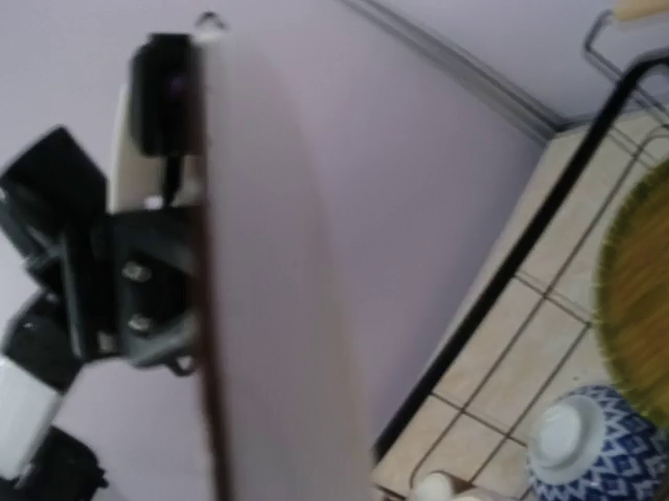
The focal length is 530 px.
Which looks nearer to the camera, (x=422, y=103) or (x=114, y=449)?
(x=114, y=449)

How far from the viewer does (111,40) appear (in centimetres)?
70.0

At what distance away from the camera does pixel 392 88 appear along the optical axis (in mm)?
786

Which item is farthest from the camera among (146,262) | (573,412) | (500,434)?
(500,434)

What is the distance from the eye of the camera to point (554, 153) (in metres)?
0.759

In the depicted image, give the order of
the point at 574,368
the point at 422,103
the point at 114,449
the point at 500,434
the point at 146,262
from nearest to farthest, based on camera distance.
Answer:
the point at 146,262, the point at 574,368, the point at 500,434, the point at 114,449, the point at 422,103

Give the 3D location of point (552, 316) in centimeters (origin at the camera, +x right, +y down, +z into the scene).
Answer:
(24.7, 7.3, 56.3)

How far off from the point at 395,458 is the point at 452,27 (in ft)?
2.004

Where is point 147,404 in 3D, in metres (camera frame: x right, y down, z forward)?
(-0.259, 0.220, 0.724)

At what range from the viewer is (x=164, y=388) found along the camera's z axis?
2.388 ft

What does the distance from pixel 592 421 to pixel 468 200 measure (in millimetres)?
523

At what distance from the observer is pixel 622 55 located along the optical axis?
1.858ft

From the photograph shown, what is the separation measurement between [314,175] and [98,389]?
436 mm

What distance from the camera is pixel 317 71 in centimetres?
76.2

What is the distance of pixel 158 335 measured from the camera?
0.207 meters

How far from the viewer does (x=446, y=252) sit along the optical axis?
813 mm

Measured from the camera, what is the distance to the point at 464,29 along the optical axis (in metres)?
0.707

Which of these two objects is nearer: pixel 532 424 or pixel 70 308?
pixel 70 308

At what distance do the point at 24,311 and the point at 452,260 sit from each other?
0.634 m

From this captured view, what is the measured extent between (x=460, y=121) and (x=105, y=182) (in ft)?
2.093

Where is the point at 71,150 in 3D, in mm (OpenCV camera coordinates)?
(-145, -56, 279)

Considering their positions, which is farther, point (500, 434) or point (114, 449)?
point (114, 449)

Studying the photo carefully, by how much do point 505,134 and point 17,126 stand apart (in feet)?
2.426
